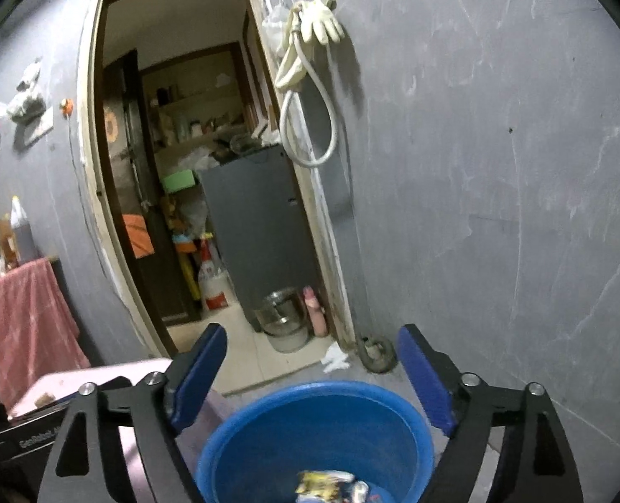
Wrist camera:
From the camera, how far is the surface at (478, 75)? Roughly is fine.

256 mm

Point to a grey cabinet. Don't guess: give 'unknown' if it isn't shown.

(261, 229)

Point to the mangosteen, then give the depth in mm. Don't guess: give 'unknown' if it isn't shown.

unknown

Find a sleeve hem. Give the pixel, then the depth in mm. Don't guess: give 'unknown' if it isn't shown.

unknown

Estimate the distance that separates the surface at (488, 345) and the bucket located at (311, 421). Roughly is fine. Don't guess: give 'unknown' if it isn't shown.

377 mm

